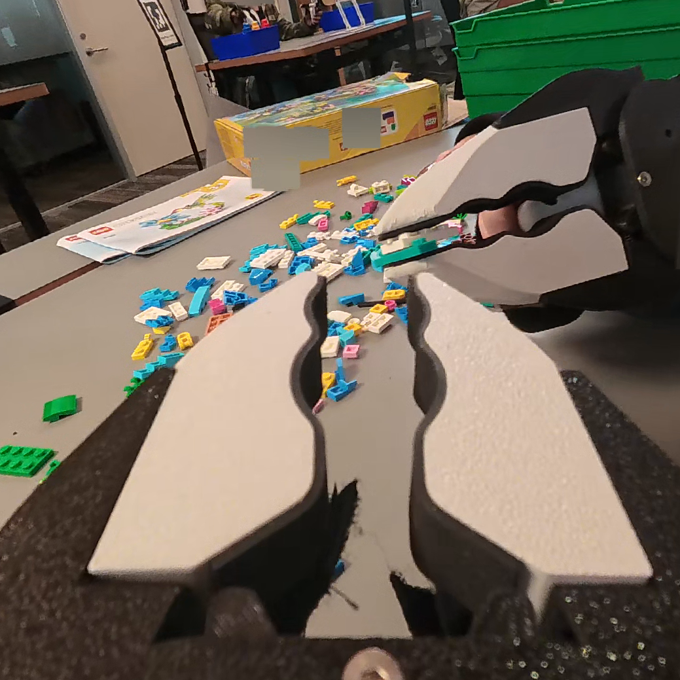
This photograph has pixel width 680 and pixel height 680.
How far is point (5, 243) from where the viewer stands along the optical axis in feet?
11.16

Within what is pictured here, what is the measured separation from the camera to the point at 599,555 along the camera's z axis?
2.53 inches

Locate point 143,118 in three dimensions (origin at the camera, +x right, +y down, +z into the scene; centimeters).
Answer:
(-150.5, -175.4, 414.7)

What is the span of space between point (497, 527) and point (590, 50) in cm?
55.6

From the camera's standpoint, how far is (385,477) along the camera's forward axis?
220 millimetres

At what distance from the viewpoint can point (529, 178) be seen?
182 mm

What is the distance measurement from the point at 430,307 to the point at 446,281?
0.07m

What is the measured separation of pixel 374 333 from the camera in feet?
1.02

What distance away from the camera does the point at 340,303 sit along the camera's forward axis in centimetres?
34.7

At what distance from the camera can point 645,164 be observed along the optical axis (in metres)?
0.19

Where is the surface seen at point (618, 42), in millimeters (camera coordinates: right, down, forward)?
(259, -276, 459)

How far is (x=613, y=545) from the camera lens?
65mm

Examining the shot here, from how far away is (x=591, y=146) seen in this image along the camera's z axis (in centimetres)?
19.0

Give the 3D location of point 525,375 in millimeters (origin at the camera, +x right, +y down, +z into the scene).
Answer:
(34, 6, 92)
